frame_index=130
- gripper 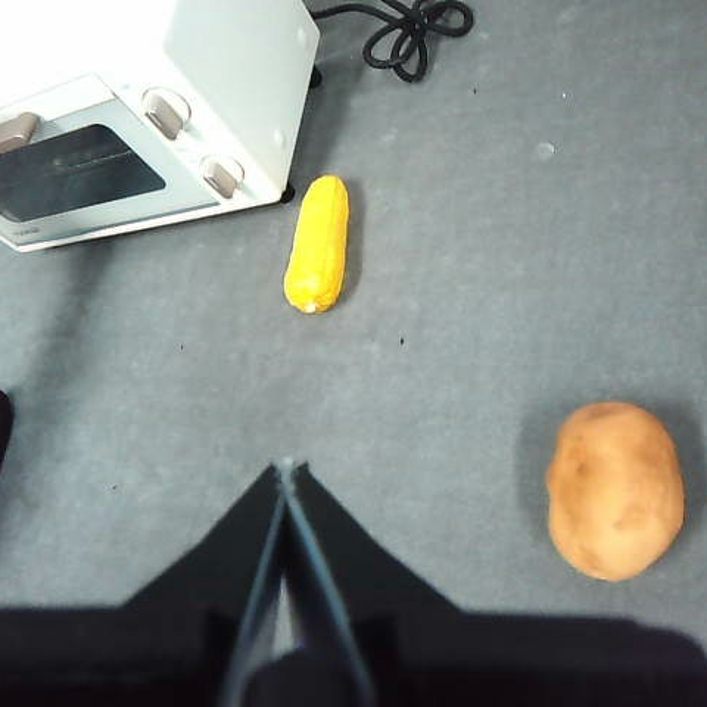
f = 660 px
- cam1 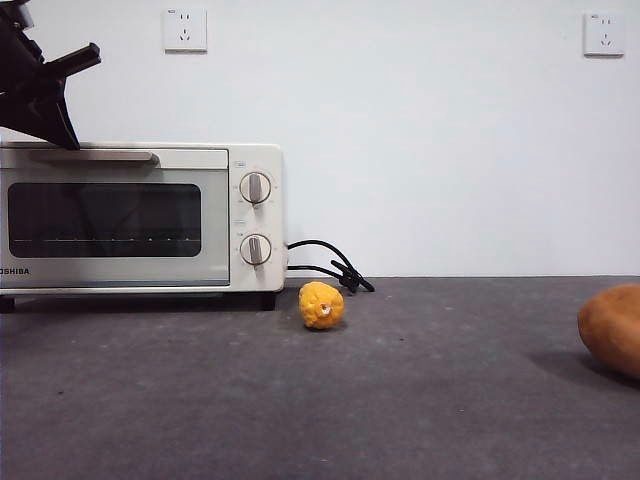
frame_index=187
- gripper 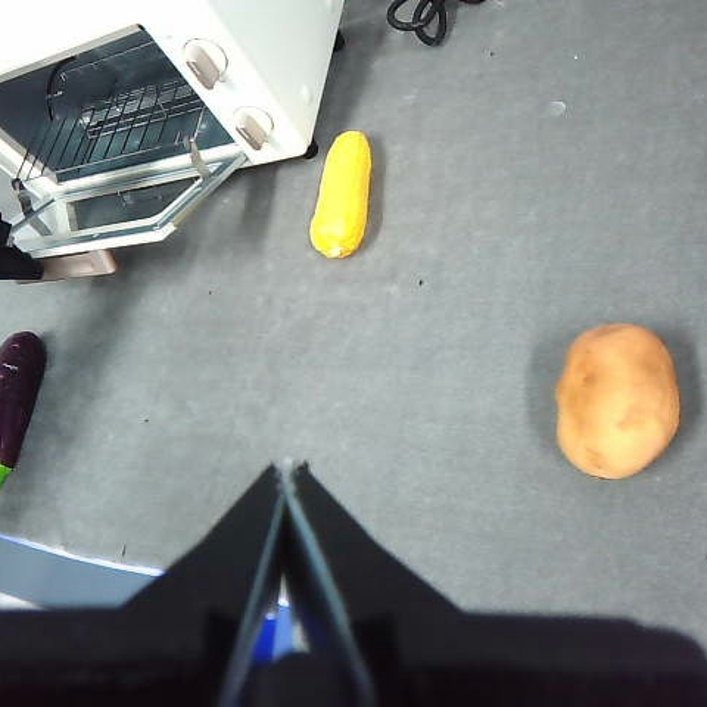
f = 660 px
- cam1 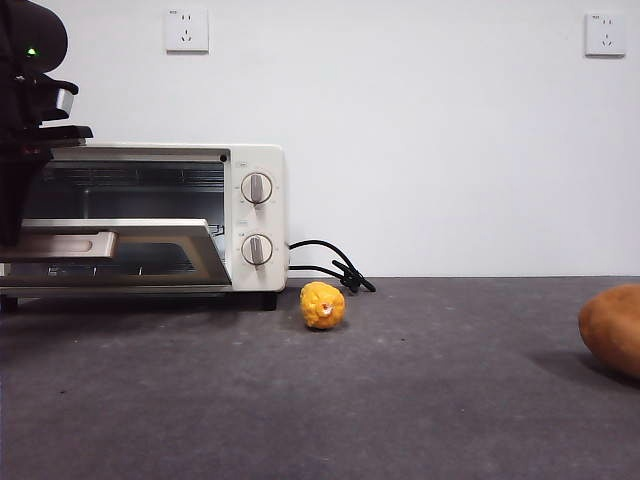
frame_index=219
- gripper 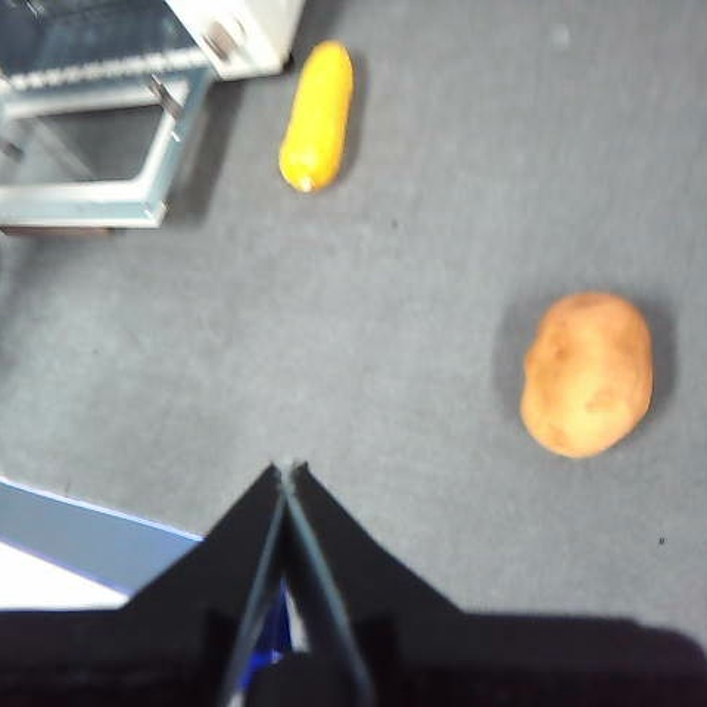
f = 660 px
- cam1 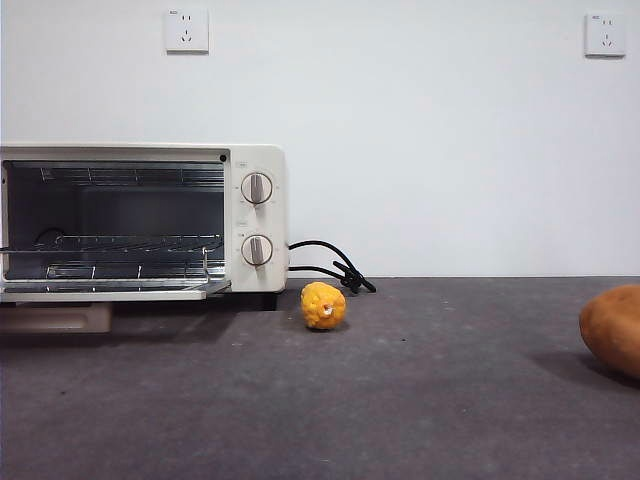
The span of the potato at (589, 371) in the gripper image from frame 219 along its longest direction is 90mm.
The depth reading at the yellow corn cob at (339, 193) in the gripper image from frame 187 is 562mm.
